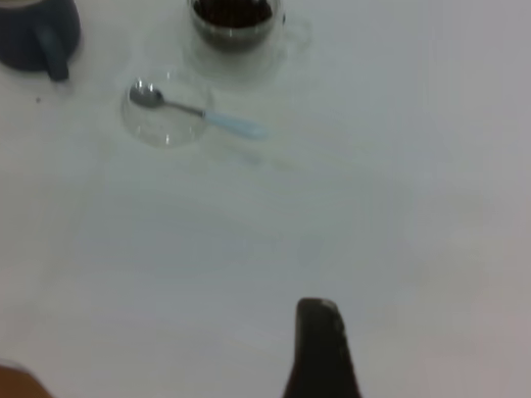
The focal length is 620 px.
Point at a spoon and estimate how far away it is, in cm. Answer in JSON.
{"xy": [145, 95], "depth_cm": 59.2}
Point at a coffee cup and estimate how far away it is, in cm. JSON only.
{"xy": [22, 2], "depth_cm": 52.9}
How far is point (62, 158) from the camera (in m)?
0.552
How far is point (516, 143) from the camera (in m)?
0.574
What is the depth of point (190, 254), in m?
0.506
